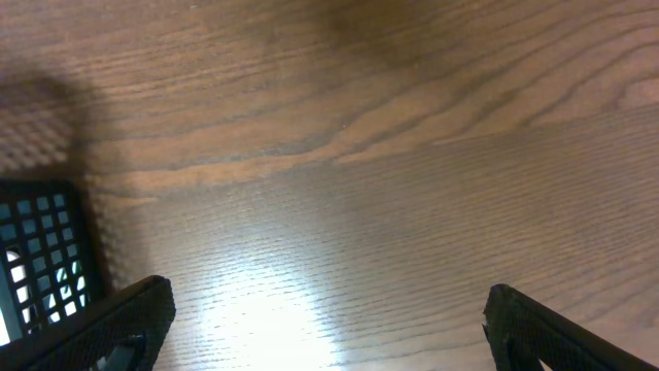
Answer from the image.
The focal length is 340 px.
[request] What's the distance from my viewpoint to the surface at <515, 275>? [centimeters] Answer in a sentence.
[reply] That's 26.3cm.
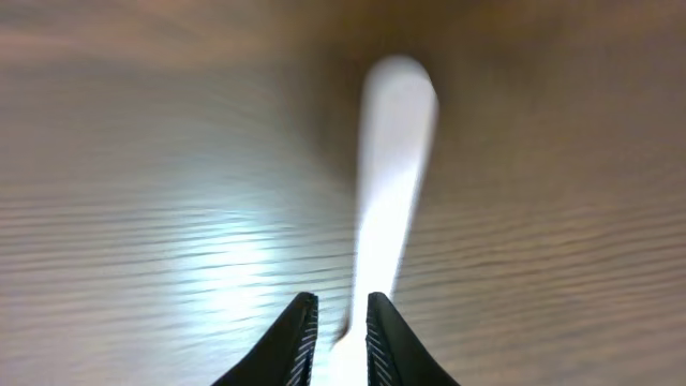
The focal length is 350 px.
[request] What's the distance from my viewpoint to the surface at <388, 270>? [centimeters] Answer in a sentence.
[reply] That's 14.6cm.
